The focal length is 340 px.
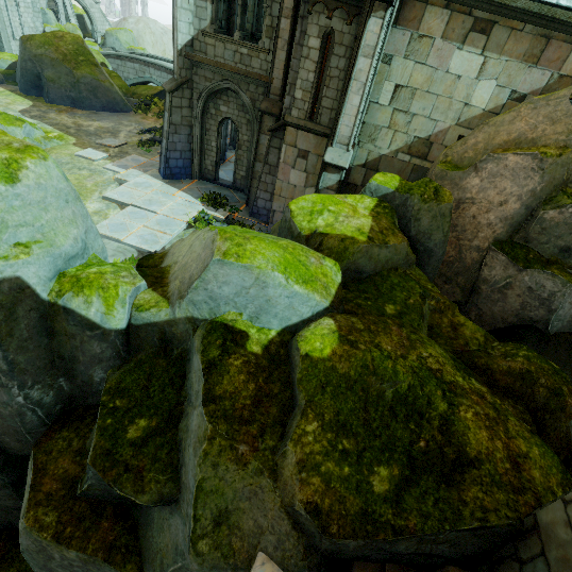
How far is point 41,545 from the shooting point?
4.15 metres

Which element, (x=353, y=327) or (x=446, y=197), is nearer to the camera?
(x=353, y=327)

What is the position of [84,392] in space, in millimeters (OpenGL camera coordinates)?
(-2987, -1600, -5238)

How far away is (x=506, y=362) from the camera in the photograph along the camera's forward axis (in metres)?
5.26

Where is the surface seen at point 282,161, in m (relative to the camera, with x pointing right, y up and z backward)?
(-0.09, 4.46, -12.26)

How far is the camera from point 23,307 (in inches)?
174

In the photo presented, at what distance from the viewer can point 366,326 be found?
15.6ft

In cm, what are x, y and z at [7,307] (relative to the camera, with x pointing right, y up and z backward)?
(-330, -26, -424)

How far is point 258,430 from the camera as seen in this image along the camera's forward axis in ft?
12.4

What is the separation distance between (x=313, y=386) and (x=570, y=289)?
6.82m

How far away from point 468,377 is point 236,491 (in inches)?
129

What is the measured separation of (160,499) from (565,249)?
913cm

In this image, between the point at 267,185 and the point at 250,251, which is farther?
the point at 267,185

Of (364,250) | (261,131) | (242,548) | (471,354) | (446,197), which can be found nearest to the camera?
(242,548)

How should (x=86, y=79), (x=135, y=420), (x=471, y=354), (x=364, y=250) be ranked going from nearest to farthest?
(x=135, y=420)
(x=471, y=354)
(x=364, y=250)
(x=86, y=79)

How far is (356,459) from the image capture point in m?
3.61

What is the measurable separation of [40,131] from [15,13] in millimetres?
21876

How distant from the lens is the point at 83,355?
16.1 feet

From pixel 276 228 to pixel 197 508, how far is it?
19.6 feet

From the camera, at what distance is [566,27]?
26.8 ft

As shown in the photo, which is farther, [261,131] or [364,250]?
[261,131]

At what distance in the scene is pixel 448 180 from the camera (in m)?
8.65

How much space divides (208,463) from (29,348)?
285 cm
